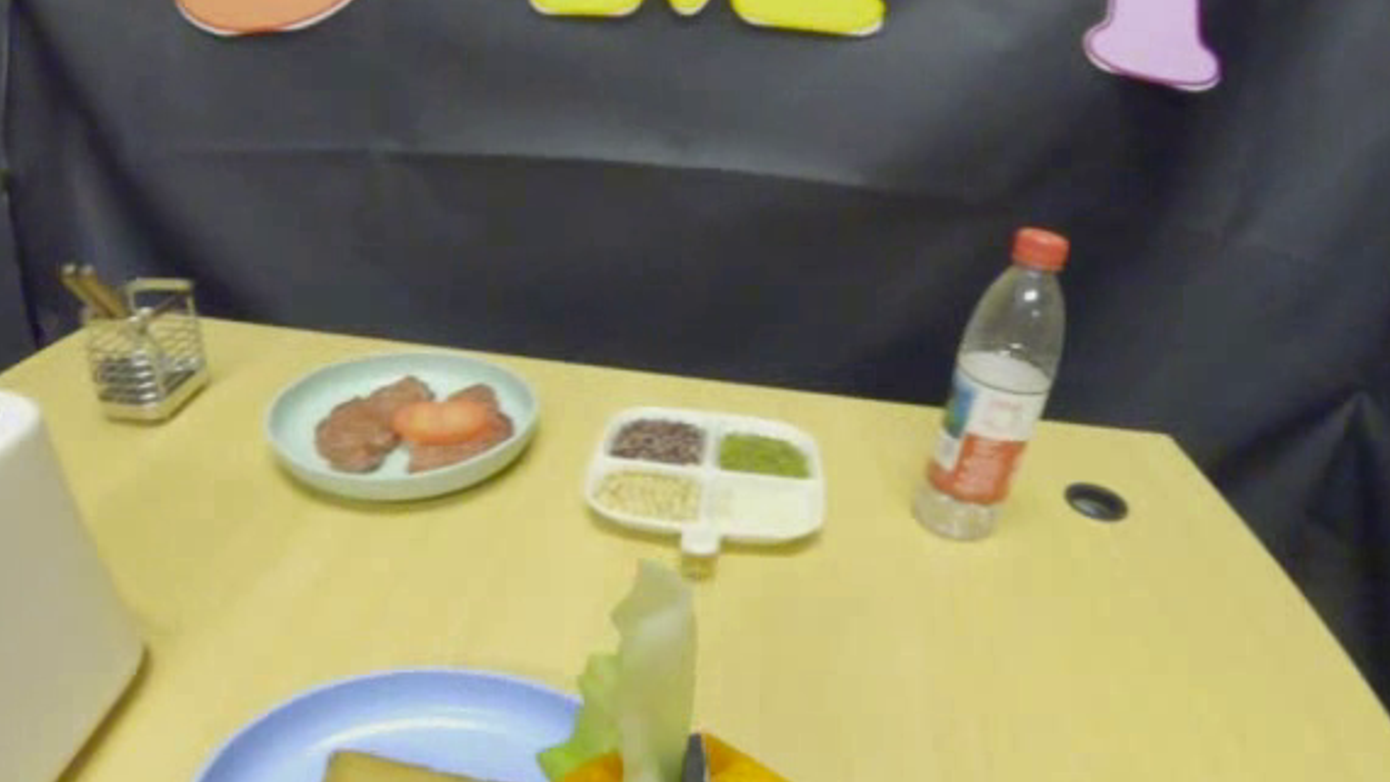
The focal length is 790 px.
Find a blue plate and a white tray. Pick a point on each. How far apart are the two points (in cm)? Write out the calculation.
Blue plate: at (458, 719), depth ≈ 30.8 cm
White tray: at (750, 507), depth ≈ 51.1 cm
Offset across the image ≈ 16.1 cm
Depth offset = 51.1 - 30.8 = 20.3 cm
Distance = sqrt(offset across the image^2 + depth offset^2) = sqrt(16.1^2 + 20.3^2) = 25.9 cm
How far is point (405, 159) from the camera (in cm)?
75.1
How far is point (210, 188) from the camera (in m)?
0.751
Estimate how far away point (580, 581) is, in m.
0.445
